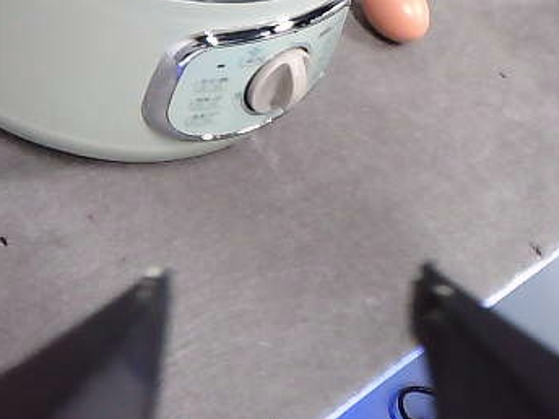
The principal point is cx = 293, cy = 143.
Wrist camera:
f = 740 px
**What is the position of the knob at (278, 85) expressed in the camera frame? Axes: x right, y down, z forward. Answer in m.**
(-0.007, -0.028, 0.355)

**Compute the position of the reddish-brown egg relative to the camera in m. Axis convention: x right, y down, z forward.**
(0.074, -0.101, 0.536)

